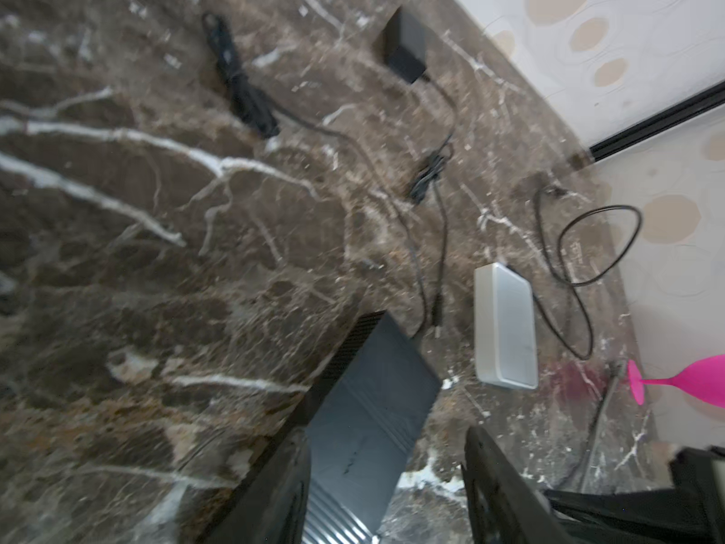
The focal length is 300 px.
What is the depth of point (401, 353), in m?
0.192
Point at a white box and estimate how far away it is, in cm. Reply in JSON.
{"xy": [505, 333], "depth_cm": 27.7}
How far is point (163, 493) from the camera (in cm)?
12.7
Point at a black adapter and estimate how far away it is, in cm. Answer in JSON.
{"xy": [405, 31], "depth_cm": 28.0}
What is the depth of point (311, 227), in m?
0.200
